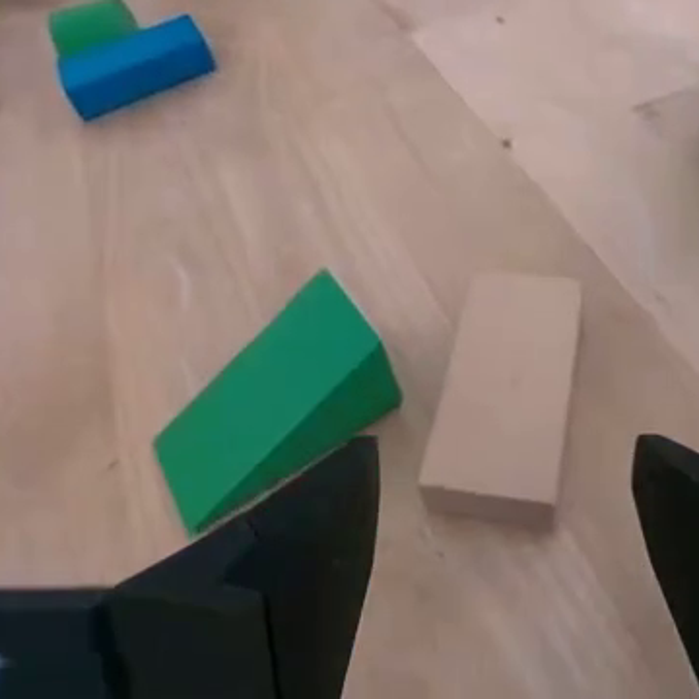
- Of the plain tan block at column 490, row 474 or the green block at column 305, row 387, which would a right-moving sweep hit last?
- The plain tan block
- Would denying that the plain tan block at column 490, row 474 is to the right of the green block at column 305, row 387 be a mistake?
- Yes
